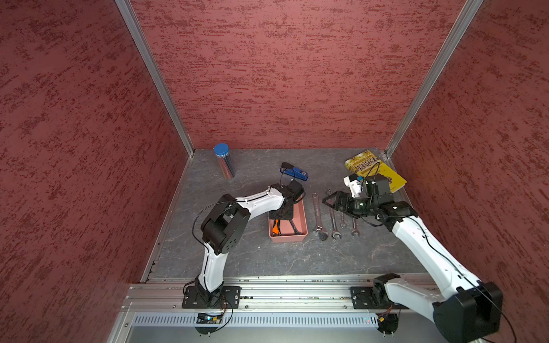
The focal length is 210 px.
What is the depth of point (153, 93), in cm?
91.7
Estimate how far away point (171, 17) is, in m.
0.754
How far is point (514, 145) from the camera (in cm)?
60.0
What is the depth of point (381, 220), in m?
0.573
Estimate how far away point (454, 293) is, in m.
0.400
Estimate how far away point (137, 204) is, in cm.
80.6
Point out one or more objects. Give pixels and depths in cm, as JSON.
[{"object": "long silver combination wrench", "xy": [319, 227], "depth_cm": 92.7}, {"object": "aluminium front rail frame", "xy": [302, 310], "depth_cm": 73.5}, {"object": "blue capped clear tube", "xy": [221, 150], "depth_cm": 95.4}, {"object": "blue stapler", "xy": [285, 167], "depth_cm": 112.4}]
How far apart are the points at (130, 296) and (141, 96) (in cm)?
76.8
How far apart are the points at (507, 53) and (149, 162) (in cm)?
130.6
